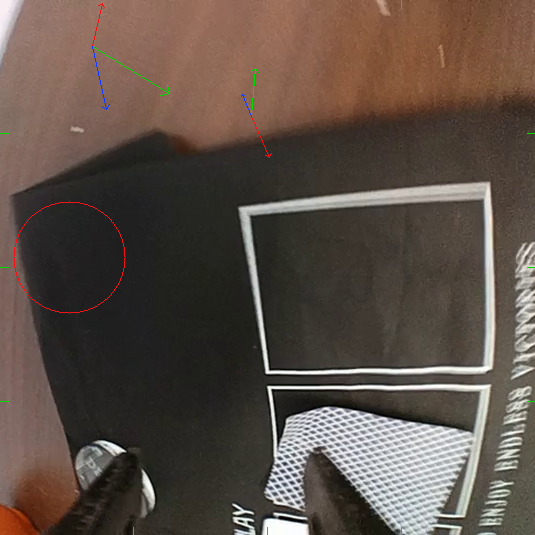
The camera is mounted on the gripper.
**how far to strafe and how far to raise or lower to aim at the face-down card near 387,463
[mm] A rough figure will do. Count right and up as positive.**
[72, -45]

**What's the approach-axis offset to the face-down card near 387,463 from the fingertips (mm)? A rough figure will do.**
31

